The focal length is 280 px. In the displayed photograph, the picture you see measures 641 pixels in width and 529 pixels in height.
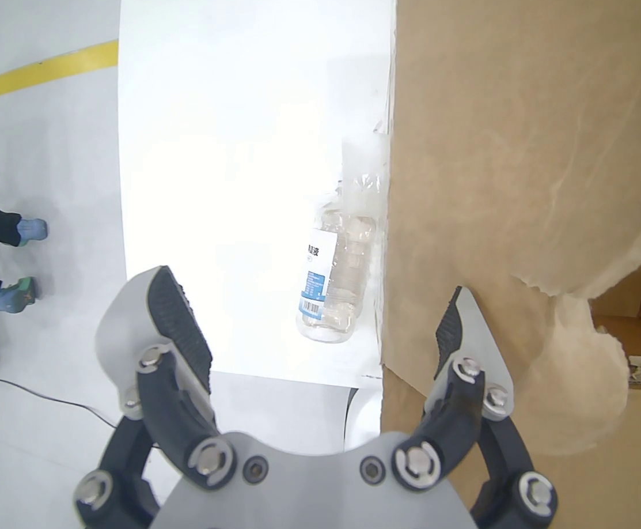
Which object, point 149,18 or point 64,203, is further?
point 64,203

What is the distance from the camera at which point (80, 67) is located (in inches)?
40.18

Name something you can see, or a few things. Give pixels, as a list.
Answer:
- clear bottle (345,267)

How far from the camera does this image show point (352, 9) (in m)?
0.30

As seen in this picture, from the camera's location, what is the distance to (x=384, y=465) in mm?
55

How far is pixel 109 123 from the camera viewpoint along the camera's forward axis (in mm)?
1028

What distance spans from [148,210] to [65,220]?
1.12m

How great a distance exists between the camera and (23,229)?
1.06 metres

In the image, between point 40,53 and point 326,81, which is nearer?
point 326,81

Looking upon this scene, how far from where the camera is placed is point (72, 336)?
1.15 meters

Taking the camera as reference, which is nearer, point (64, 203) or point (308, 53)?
point (308, 53)

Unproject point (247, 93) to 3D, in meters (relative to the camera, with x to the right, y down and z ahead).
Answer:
(-0.089, -0.207, 0.333)

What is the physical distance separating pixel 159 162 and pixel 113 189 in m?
0.93

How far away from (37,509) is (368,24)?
8.591 ft

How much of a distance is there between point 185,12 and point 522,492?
1.678ft

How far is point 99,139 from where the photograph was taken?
104.1 cm

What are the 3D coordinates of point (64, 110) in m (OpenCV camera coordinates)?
(-1.042, -0.631, 1.050)

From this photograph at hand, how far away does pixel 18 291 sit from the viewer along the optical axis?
1077 millimetres
